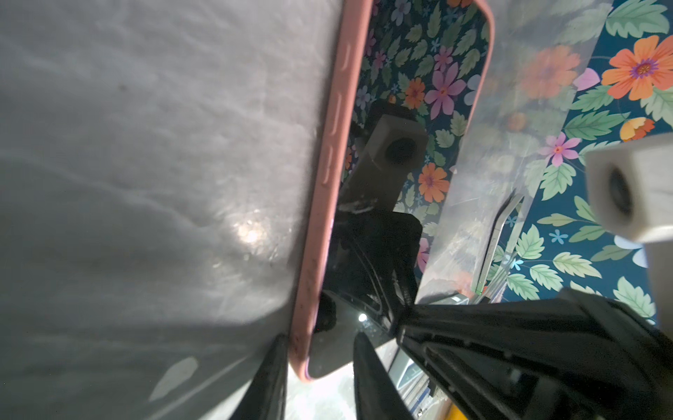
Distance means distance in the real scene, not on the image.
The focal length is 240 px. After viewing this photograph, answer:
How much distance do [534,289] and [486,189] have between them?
1.712 feet

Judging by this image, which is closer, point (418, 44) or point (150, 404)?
point (150, 404)

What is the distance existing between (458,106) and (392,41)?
4.1 cm

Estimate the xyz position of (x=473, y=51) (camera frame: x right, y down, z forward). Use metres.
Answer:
(0.061, -0.061, 0.095)

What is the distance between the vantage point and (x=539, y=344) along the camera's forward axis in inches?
3.58

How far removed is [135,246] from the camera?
0.171ft

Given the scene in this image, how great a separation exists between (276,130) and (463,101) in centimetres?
8.5

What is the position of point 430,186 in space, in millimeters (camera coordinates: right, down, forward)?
(51, -12, 111)

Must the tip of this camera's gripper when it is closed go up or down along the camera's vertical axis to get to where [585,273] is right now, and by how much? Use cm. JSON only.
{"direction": "down", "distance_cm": 6.7}

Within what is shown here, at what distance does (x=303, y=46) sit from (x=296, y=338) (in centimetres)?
9.4

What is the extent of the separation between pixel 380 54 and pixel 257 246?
74mm

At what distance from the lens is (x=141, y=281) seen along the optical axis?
0.06 meters

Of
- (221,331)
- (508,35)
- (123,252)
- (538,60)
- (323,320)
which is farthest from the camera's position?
(538,60)

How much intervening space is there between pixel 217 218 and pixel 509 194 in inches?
14.51

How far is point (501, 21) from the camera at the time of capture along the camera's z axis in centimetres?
13.4

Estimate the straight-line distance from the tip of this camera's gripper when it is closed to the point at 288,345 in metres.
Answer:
0.01

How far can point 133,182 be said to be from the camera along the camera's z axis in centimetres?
4.8

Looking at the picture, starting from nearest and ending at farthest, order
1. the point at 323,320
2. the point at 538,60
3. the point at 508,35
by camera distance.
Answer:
the point at 323,320 → the point at 508,35 → the point at 538,60

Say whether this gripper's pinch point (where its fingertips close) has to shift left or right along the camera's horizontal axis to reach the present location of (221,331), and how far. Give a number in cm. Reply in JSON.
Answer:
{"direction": "left", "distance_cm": 3.2}

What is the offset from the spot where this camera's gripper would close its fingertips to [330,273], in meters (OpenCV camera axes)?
(0.004, -0.028, -0.001)

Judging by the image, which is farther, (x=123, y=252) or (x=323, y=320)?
(x=323, y=320)

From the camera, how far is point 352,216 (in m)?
0.09

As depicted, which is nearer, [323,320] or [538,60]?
[323,320]

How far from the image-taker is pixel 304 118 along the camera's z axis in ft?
0.23

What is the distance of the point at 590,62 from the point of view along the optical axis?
0.43m

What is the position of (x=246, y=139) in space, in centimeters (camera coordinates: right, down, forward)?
(-2.0, -1.8, 6.1)

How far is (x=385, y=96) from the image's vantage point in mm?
90
